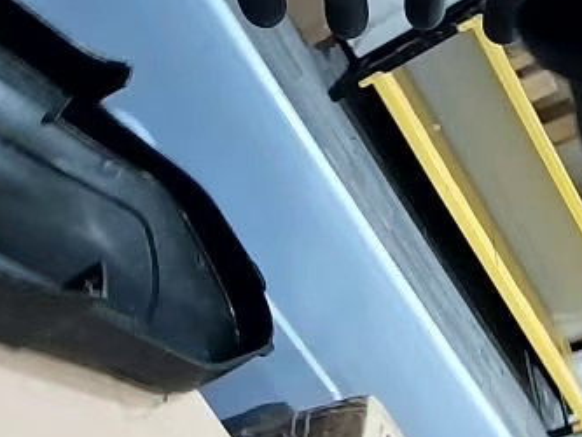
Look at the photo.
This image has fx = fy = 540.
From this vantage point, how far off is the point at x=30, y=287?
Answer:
15.8 cm.
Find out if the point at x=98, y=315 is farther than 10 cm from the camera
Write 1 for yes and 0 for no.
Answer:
1
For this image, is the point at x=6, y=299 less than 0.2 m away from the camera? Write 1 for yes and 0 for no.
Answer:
1
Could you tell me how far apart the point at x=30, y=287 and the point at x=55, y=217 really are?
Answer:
3.0 cm.
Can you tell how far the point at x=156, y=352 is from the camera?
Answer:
18.6 cm.
